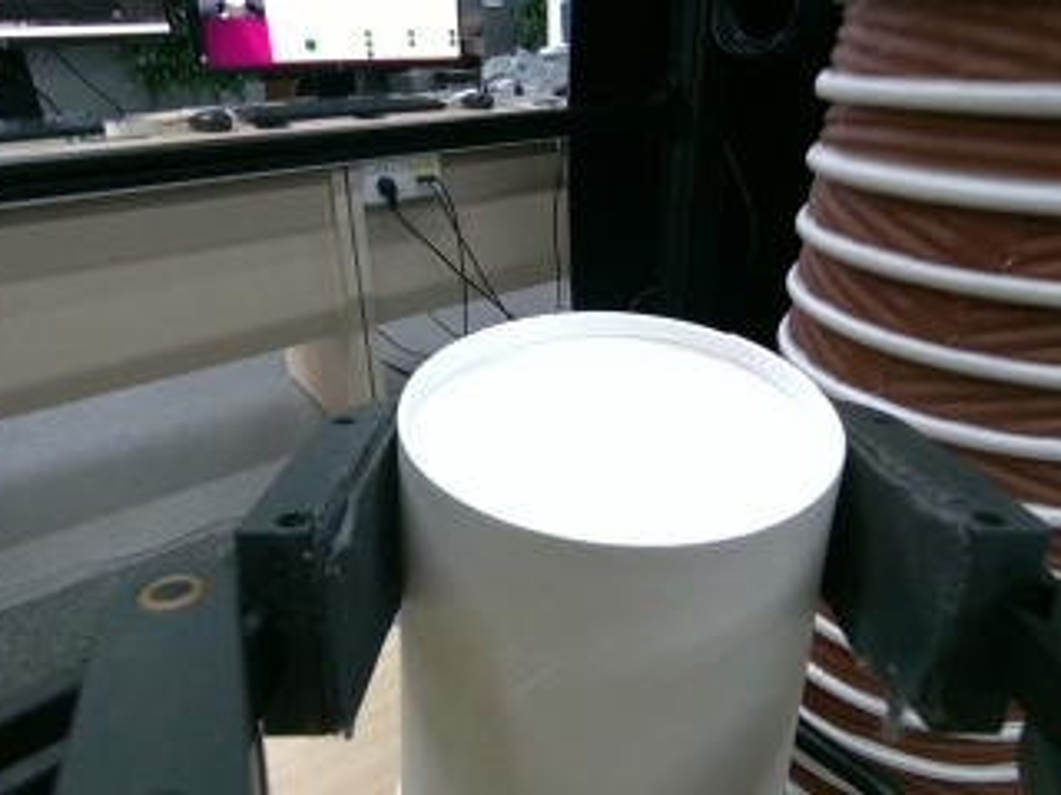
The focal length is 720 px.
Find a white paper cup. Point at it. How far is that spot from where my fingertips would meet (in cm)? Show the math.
Where the fingertips would meet: at (608, 446), depth ≈ 11.4 cm
White paper cup: at (621, 445), depth ≈ 8.7 cm
Forward = object depth - fingertip depth = 8.7 - 11.4 = -2.7 cm
Right of the fingertips ≈ -0.1 cm
Down from the fingertips ≈ -0.2 cm
Total distance = √(forward² + right² + down²) = √((-2.7)² + (-0.1)² + (-0.2)²) = 2.7 cm
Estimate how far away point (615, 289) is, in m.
1.417
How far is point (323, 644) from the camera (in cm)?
7.2
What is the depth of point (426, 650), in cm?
8.8
